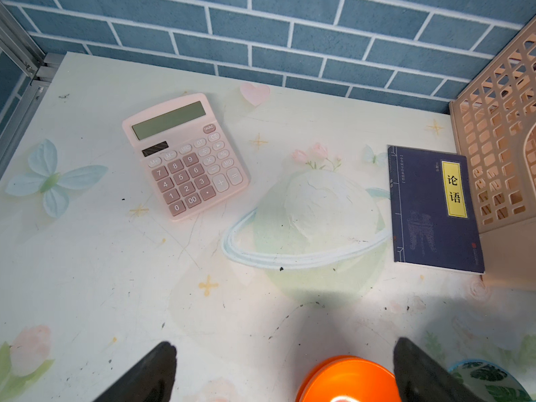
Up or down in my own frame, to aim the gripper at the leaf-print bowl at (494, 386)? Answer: Down.
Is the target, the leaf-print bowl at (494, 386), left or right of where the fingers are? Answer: Right.
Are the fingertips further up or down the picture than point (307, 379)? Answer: Up.
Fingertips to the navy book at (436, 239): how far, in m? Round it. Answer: Approximately 0.33 meters.
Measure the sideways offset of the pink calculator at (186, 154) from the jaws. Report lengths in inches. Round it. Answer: 5 inches left.
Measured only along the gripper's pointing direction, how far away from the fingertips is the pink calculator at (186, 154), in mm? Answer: Approximately 248 millimeters.
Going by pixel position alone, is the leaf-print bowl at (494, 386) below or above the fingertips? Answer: Below.
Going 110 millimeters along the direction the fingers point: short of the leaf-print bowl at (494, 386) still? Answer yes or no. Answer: No.
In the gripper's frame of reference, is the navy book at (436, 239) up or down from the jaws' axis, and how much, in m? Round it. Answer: 0.09 meters down.
